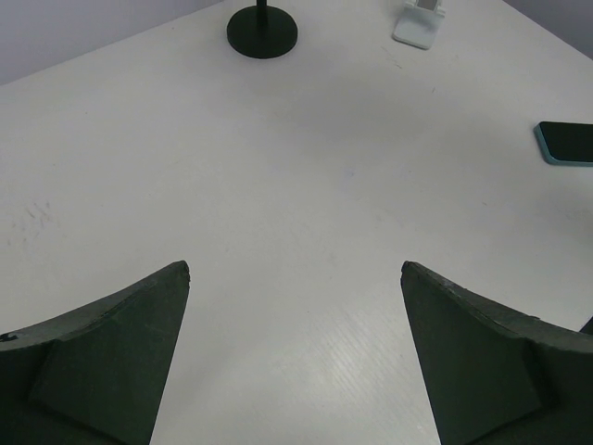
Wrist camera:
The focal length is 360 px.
### Determine whether pixel column 528, row 26 or pixel column 301, row 349 is closer to the camera.
pixel column 301, row 349

### Please tell me the depth of pixel column 146, row 68 as seen from the camera. In cm, please. No need to be exact.
53

### If I'm looking through this camera, how far away is pixel column 472, row 282? In cm, please. No need to be exact.
41

### Which one is more distant from the lens: pixel column 146, row 182 or pixel column 132, row 417?
pixel column 146, row 182

### Tell me how far into the scene pixel column 78, row 342 sits, measured from the camera. In cm, please. No need to be exact.
8

